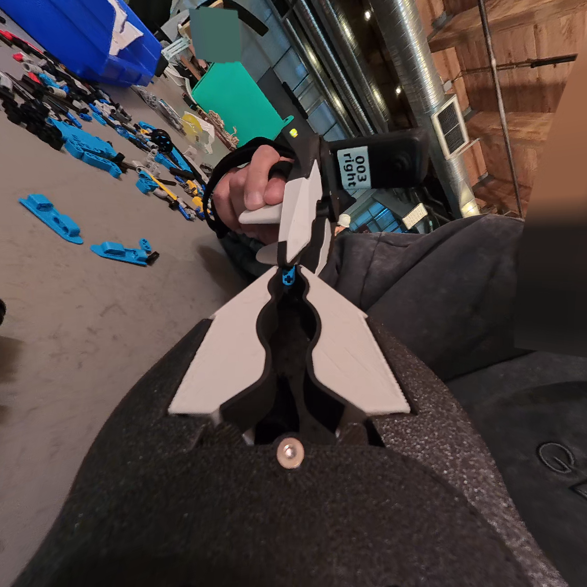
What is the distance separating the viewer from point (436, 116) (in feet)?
10.362

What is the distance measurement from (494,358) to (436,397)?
0.265 metres

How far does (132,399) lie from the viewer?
6.6cm

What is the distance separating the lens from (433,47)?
3095 mm

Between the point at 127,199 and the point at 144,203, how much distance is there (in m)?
0.022

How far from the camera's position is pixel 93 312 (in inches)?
6.07

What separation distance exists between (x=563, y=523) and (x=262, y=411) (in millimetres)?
227

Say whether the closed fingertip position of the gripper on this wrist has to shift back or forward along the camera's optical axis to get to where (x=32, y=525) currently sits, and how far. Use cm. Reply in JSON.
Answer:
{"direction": "back", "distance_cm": 6.4}

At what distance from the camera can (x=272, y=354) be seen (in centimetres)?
25.1

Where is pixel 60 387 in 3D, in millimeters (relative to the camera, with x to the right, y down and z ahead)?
(-112, 45, 119)

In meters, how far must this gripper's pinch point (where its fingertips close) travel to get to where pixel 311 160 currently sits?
0.083

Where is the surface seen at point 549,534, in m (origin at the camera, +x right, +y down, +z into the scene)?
(0.163, 0.154, 0.157)

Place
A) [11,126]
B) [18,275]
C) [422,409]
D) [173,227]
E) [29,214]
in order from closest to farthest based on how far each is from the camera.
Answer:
[422,409]
[18,275]
[29,214]
[11,126]
[173,227]

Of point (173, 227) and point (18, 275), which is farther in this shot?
point (173, 227)

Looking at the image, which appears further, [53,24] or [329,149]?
[53,24]

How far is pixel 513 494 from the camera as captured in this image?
177mm

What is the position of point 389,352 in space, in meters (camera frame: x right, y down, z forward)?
(0.032, 0.019, 0.081)

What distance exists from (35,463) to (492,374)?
0.340 metres

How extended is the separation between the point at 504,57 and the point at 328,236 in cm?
431.1

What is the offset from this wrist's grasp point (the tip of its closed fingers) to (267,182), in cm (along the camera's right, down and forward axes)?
(-2.0, -6.8, 3.0)

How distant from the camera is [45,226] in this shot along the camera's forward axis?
165 millimetres

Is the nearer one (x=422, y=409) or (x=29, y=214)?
(x=422, y=409)

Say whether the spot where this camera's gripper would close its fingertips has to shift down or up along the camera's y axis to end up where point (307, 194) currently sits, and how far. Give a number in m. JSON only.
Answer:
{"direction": "up", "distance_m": 0.050}

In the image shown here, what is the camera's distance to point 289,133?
482.5 cm

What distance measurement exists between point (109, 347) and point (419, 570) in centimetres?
17.1

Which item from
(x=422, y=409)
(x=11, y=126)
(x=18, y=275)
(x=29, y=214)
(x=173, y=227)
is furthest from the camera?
(x=173, y=227)

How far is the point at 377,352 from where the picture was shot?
3.17 inches
